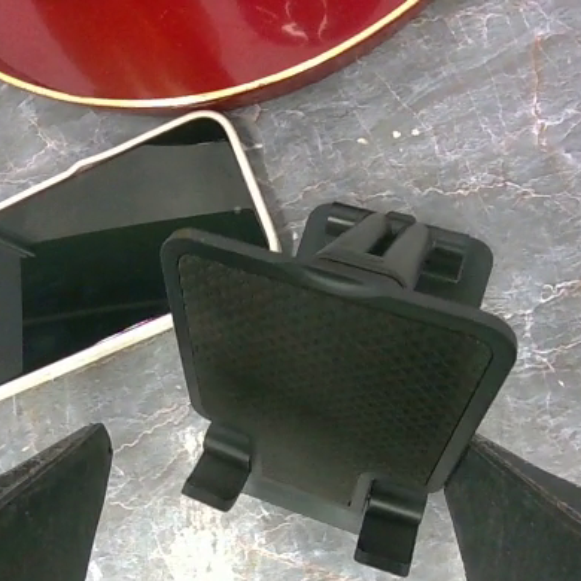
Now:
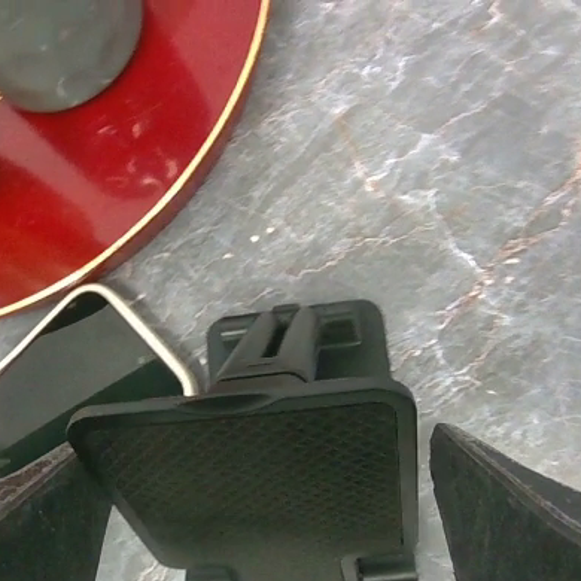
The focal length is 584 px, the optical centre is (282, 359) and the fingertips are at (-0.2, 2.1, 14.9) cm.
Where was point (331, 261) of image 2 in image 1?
[463, 190]
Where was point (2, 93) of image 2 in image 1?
out of view
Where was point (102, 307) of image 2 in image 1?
[217, 140]
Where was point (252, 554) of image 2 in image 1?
[279, 434]
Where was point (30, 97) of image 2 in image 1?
out of view
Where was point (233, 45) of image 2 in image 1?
out of view
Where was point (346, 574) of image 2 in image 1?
[357, 489]
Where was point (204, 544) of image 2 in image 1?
[241, 406]
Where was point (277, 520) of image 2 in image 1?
[320, 413]
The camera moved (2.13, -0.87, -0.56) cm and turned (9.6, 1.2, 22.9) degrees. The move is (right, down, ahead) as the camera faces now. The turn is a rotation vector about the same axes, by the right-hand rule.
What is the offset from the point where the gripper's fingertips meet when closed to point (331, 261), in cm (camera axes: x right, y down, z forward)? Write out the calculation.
Match in image 1: (463, 190)
Lens distortion: small
Corrected for the turn = (463, 190) rotated by (-9.6, -1.2, -22.9) degrees = (385, 239)
Disparity in x = 385 - 331 = 54 px
Pixels from centre = 385 - 282 = 103 px
Depth = (focal length * move right - pixels from centre * move ahead) / disparity = (584 * 2.13 - 103 * (-0.56)) / 54 = (1243.92 - (-57.68)) / 54 = 1301.6 / 54 = 24.1 cm
Right of the camera = (x - centre x) * depth / focal length = (331 - 282) * 24.1 / 584 = 2.0 cm
Down from the camera = (y - centre y) * depth / focal length = (261 - 359) * 24.1 / 584 = -4.0 cm
Offset = (right, down, depth) - fingertips = (2.0, -4.0, 24.1) - (-0.2, 2.1, 14.9) = (2.2, -6.1, 9.2) cm
Between the fingers? no
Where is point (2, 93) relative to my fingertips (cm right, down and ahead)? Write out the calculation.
Match in image 1: out of view, so can't triangulate
Estimated depth: about 25.3 cm
Right of the camera: about -12.3 cm
Down from the camera: about -11.7 cm
Offset = (right, down, depth) - fingertips = (-12.3, -11.7, 25.3) - (-0.2, 2.1, 14.9) = (-12.1, -13.8, 10.4) cm
Between the fingers? no
